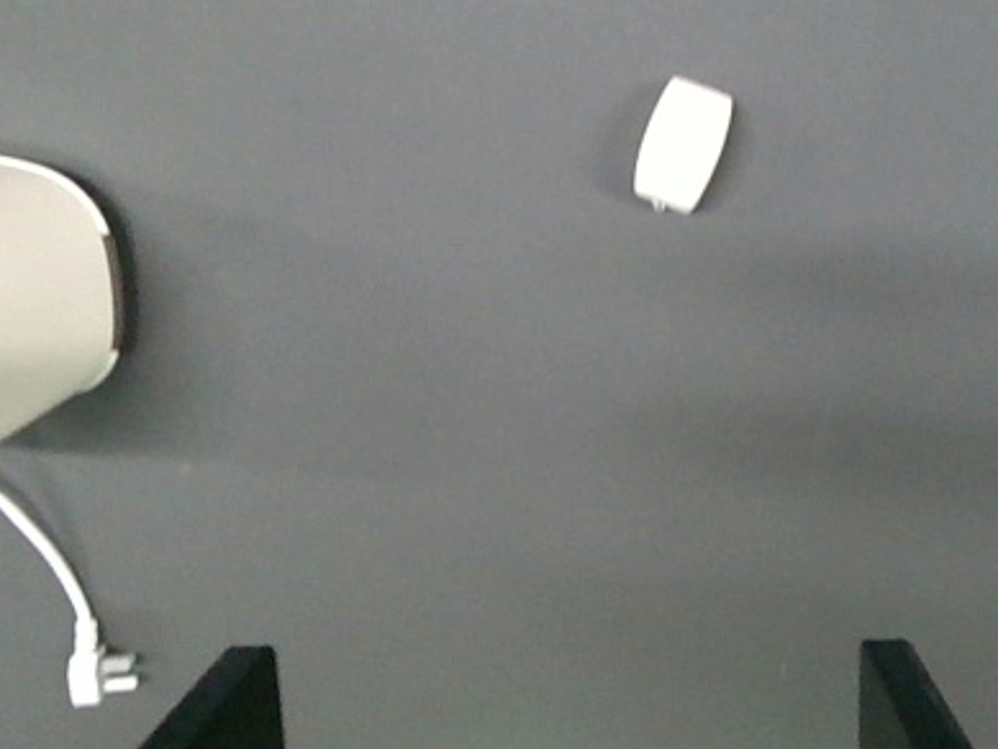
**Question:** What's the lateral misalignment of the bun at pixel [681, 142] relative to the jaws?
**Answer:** 0.031 meters to the right, approximately.

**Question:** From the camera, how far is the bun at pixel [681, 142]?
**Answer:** It's 0.486 meters away.

